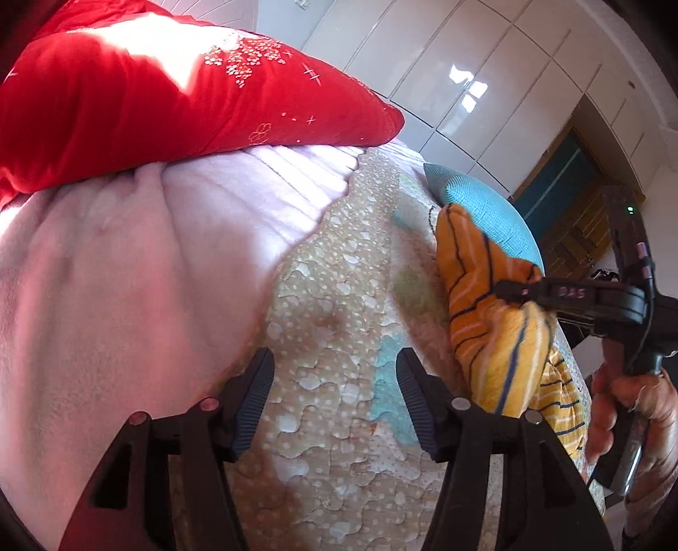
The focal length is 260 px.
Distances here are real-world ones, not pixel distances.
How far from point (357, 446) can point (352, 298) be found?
0.122 metres

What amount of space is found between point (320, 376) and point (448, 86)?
7.242ft

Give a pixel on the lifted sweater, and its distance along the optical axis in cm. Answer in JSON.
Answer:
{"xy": [487, 321], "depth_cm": 20.3}

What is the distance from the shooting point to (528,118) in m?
1.355

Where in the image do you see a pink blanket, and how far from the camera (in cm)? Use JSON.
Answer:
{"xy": [126, 263], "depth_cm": 13.5}

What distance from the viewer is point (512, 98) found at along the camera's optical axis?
1308 millimetres

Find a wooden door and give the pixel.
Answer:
(571,211)

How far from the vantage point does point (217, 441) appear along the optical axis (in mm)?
61

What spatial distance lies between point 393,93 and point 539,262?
1.761 meters

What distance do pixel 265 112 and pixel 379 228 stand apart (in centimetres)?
21.7

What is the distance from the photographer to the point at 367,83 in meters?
1.610

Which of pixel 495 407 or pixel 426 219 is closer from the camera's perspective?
pixel 495 407

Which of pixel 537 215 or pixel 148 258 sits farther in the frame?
pixel 537 215

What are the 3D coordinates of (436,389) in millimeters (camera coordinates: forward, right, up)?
(84, 37, -38)

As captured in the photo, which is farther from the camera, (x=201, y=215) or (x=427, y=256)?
(x=427, y=256)

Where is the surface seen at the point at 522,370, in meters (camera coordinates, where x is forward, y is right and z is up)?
(0.160, 0.149, -0.068)

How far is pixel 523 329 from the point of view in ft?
0.545

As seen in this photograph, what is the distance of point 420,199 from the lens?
52.4 cm

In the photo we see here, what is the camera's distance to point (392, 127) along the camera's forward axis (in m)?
0.733

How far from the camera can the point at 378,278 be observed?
0.263 m

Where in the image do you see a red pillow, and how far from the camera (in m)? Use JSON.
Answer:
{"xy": [169, 98], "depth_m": 0.149}
